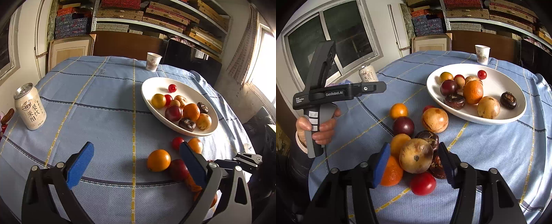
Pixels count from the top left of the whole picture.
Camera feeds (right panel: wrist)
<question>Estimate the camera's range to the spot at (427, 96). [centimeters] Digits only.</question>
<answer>26.1</answer>
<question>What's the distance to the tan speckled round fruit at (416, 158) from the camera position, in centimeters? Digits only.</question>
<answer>11.6</answer>
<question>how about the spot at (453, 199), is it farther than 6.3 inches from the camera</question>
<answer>no</answer>
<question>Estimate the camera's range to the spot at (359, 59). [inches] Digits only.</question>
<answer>43.6</answer>
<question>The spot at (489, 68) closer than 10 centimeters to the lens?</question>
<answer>no</answer>
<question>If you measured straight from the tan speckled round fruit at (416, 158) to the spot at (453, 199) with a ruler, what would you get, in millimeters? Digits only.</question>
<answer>78</answer>
